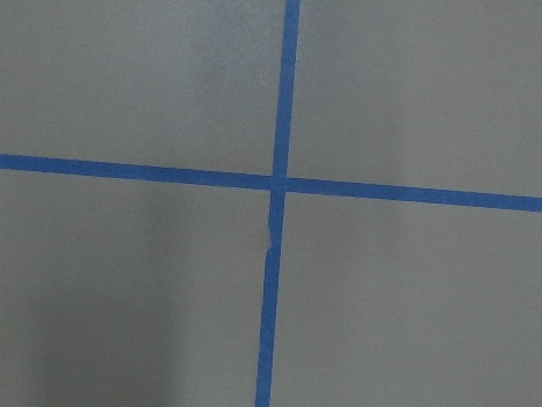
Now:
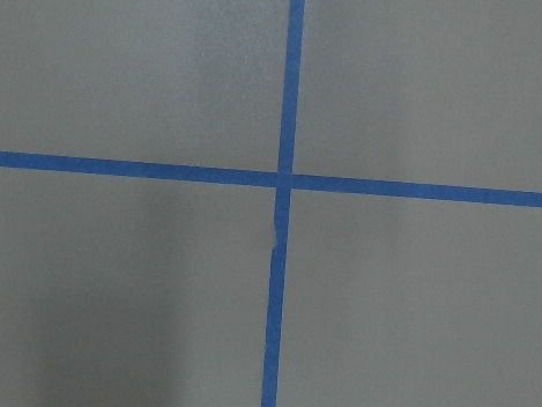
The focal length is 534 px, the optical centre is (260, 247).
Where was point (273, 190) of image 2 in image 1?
[268, 193]
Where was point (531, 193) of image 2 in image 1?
[521, 197]
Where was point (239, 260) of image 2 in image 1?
[234, 262]
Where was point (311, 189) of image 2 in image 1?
[305, 192]
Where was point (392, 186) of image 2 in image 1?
[385, 190]
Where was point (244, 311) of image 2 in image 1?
[239, 312]
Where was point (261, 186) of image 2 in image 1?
[256, 189]
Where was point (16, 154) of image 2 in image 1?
[16, 156]
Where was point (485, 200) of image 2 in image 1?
[477, 204]
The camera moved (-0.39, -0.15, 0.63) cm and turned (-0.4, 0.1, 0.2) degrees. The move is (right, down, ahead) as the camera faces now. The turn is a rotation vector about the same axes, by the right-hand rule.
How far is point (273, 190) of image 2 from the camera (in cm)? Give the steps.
In image 1: (268, 193)
Lens distortion: small
With the camera's turn undone = (268, 193) rotated by (0.4, -0.1, -0.2) degrees = (267, 189)
Disparity in x = 267 - 273 = -6 px, too small to triangulate
Depth ~ 35.3 cm
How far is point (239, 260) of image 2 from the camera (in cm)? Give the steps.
In image 1: (234, 262)
Lens distortion: small
With the camera's turn undone = (234, 262) rotated by (0.4, -0.1, -0.2) degrees = (233, 258)
Disparity in x = 233 - 239 = -6 px, too small to triangulate
Depth ~ 34.9 cm
